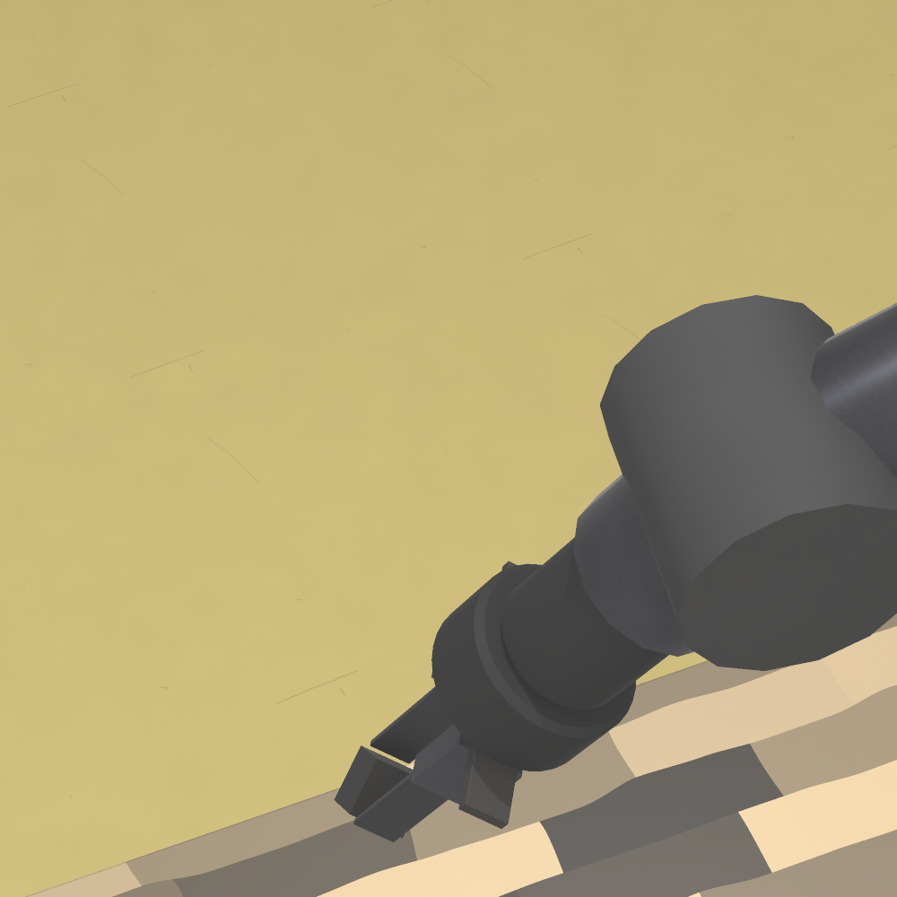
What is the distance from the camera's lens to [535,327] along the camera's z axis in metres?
2.578

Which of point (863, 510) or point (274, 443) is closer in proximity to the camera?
point (863, 510)

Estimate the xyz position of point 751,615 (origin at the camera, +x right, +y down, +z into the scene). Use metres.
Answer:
(0.106, 0.059, 0.964)

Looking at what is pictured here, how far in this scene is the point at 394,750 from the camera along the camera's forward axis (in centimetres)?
119.6

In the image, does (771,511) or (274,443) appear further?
(274,443)

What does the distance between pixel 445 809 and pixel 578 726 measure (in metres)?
0.345

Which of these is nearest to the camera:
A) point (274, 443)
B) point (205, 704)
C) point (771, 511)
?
point (771, 511)

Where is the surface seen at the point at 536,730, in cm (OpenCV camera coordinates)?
(3.4, 10.9, 106.6)

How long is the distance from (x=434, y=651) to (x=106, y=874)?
13.93 inches

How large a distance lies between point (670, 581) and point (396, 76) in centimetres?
189.7

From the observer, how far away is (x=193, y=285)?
8.580ft

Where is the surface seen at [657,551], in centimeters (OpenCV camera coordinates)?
(7.4, 3.6, 96.8)

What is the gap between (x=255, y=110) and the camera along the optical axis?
2.771 metres

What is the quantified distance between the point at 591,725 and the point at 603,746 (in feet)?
1.171

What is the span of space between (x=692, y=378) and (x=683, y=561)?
0.224 feet

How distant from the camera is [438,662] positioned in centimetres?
109.1

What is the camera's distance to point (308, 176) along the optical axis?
2.710 meters

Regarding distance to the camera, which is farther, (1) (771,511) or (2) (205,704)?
(2) (205,704)

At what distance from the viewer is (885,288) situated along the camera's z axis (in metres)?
2.609

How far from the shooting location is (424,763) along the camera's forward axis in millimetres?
1114

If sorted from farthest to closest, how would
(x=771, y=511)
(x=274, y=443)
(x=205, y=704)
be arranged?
1. (x=274, y=443)
2. (x=205, y=704)
3. (x=771, y=511)

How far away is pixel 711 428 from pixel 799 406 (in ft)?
0.103

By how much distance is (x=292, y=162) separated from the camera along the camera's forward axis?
8.931 ft
